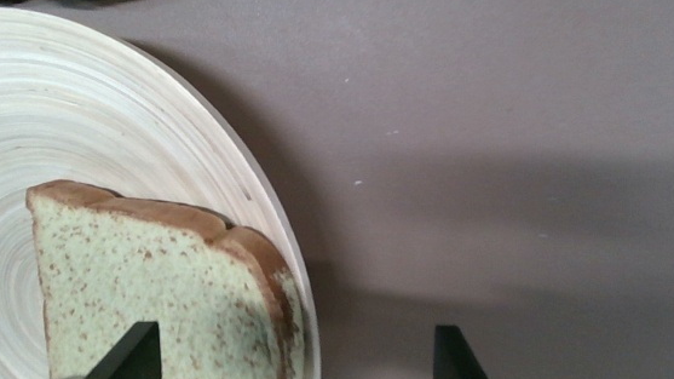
- Tell me the sideways offset of the plate at pixel x=63, y=115 relative to the end effector.
[A] left 11.6 cm [B] right 11.6 cm
- A
- How far is it, along the gripper's heading, from the fingertips to the plate at pixel x=63, y=115?
[A] 6.6 cm [B] 2.2 cm [C] 3.8 cm
- A
- Looking at the wrist camera feed, what's the up/down separation between the plate at pixel x=63, y=115 and the gripper's pointing line?
[A] up 7.6 cm [B] down 7.6 cm
- A
